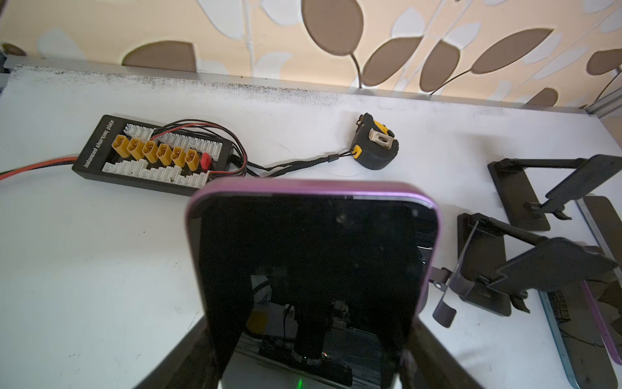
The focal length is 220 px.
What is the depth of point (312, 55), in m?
0.337
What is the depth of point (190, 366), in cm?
6.7
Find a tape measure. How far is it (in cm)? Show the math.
Location: (374, 147)
Edge pixels: (356, 132), (392, 160)
Size in the image = √((392 − 356)² + (160 − 132)²) = 46 px
True size ≈ 6.0 cm
Distance from the camera = focal length × true size ÷ size in the image = 220 × 6.0 ÷ 46 = 28.7 cm
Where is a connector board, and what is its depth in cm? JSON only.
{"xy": [120, 157], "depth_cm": 23.0}
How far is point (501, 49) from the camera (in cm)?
37.9
